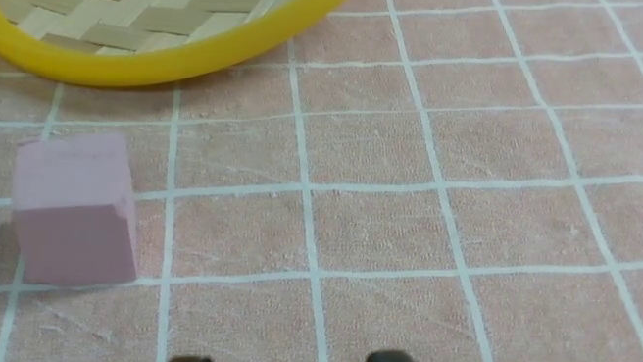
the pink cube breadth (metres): 0.035
